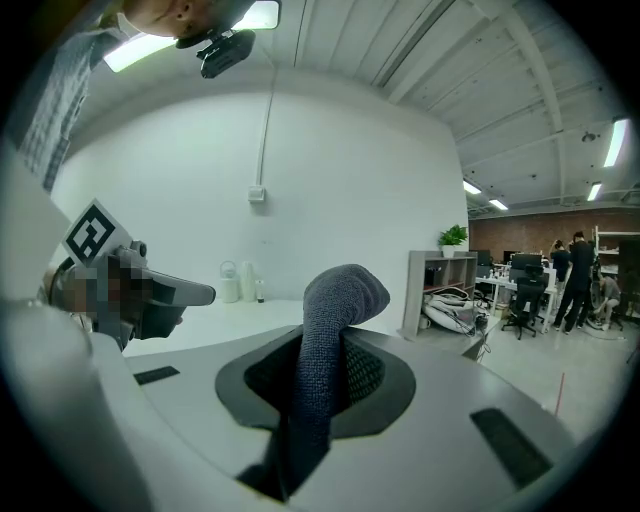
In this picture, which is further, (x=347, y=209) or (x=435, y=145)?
(x=435, y=145)

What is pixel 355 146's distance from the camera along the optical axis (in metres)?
0.900

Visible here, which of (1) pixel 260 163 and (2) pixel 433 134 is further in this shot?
(2) pixel 433 134

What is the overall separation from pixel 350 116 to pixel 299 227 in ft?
3.084

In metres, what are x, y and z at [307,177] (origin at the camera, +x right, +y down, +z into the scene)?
(-0.080, -0.453, 0.839)

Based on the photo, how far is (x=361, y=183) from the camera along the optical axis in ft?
3.011

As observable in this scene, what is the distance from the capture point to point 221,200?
2.406 ft

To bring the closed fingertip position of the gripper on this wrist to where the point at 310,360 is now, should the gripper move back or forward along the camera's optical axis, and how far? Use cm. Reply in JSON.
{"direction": "back", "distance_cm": 2.8}

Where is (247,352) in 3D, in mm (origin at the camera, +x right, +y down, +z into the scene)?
(-36, 48, 61)

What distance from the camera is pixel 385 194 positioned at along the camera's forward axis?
96.2 centimetres

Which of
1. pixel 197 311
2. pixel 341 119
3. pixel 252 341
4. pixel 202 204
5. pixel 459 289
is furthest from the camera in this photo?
pixel 459 289

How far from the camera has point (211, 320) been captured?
50.4 centimetres

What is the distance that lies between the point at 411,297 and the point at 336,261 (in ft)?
2.060

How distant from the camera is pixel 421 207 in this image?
1045mm

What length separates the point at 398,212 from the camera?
3.253 feet

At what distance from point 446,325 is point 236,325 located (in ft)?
4.086

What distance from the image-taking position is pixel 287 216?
2.707ft

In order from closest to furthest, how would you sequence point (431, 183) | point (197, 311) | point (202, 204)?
point (197, 311)
point (202, 204)
point (431, 183)

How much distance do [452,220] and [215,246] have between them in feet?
6.229

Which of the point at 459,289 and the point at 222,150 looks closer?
the point at 222,150

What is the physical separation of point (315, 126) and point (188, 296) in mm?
1141

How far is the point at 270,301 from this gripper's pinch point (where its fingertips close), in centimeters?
75.1

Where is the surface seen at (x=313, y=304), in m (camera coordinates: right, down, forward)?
(-0.005, 0.035, 0.099)

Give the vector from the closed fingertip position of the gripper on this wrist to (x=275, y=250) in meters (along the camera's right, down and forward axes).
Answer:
(-0.246, -0.070, 0.712)

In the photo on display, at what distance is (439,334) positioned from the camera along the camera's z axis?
859 mm

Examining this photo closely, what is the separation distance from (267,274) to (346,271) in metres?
0.775

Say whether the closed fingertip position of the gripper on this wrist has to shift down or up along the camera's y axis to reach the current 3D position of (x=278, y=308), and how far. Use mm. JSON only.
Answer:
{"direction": "down", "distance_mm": 214}
